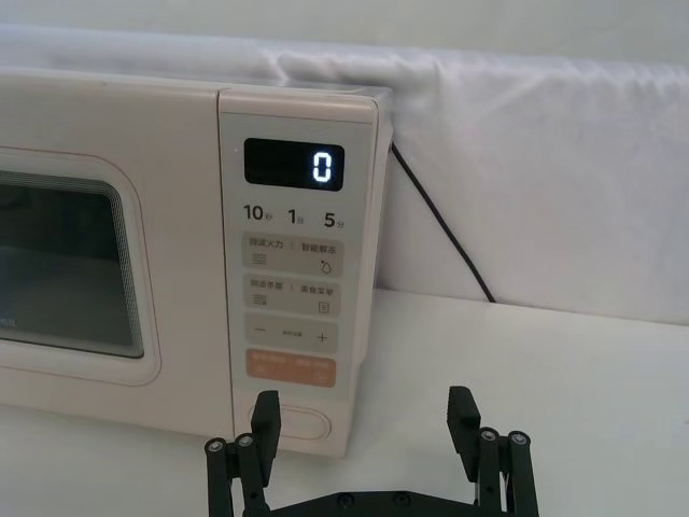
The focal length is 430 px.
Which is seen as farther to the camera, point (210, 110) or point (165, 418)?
point (165, 418)

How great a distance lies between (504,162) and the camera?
1.616 ft

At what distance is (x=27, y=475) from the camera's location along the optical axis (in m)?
0.292

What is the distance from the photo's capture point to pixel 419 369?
432 mm

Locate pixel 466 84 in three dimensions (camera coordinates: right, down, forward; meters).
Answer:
(0.135, -0.194, 0.464)

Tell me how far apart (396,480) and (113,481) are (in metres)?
0.201

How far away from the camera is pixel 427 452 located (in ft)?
1.107

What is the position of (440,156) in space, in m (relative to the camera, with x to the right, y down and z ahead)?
(0.115, -0.124, 0.503)

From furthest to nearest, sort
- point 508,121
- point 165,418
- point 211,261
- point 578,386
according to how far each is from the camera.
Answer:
point 508,121 → point 578,386 → point 165,418 → point 211,261

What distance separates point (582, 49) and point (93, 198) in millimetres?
577

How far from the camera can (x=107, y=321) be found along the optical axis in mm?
290

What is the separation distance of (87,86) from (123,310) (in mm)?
141

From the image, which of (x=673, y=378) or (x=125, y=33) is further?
(x=125, y=33)

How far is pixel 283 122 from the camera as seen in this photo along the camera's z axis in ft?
0.708

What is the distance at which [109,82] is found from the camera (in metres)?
0.222

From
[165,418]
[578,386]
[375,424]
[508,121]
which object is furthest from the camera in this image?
[508,121]

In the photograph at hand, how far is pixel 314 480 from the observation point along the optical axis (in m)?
0.307

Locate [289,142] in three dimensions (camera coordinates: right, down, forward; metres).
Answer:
(-0.028, -0.061, 0.220)

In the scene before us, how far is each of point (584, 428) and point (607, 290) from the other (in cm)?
23.3

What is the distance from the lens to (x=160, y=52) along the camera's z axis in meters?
0.495

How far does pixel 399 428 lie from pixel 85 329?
0.256 meters

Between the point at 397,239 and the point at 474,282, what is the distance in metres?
0.119

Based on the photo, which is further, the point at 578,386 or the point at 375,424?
the point at 578,386
